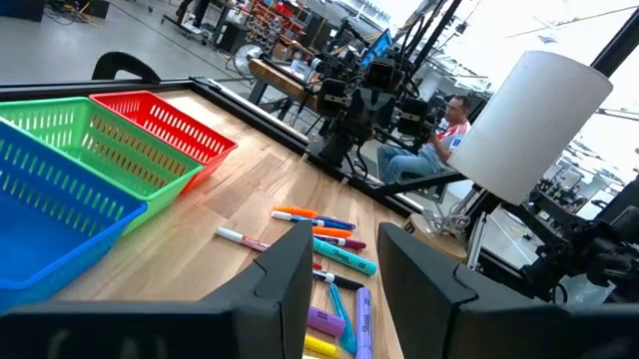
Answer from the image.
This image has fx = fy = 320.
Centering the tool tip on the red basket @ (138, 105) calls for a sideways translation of 0.27 m to the left.
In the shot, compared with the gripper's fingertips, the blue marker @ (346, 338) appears lower.
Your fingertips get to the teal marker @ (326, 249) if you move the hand 0.00 m to the left, 0.19 m down and 0.29 m forward.
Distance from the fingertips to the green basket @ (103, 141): 0.37 m.
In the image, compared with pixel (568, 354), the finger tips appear higher.
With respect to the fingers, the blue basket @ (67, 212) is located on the left.
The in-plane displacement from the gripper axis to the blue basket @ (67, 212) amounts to 0.22 m to the left and 0.06 m down.
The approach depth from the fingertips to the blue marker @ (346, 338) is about 0.16 m.
